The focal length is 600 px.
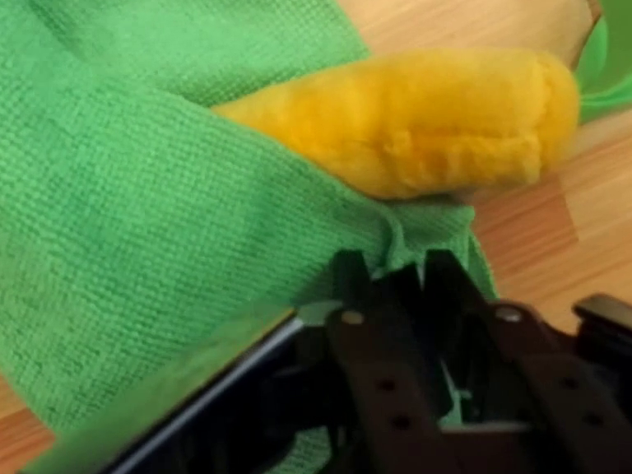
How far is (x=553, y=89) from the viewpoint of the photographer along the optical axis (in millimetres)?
136

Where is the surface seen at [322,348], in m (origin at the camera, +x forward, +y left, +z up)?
(0.122, -0.001, -0.022)

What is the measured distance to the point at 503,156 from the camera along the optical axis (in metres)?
0.14

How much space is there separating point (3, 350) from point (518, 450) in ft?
0.44

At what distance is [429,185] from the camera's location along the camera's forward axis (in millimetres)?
154

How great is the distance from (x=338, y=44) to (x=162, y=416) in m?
0.11

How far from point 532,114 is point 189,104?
0.08m

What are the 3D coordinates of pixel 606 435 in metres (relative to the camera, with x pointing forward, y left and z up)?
(0.086, -0.040, -0.028)

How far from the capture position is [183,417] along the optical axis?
98mm

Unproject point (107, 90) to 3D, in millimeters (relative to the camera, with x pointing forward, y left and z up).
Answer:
(154, 54, 38)

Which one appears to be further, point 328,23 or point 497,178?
point 328,23

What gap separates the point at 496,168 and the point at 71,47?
114 mm

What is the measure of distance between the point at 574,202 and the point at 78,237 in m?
0.14

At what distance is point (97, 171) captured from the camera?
153 millimetres

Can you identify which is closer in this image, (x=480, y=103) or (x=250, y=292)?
(x=480, y=103)

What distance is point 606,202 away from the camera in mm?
189

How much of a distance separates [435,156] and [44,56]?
0.10 metres

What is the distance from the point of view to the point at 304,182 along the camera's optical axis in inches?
6.29

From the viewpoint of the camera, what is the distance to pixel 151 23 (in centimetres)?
16.1

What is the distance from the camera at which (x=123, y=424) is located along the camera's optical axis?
96 mm
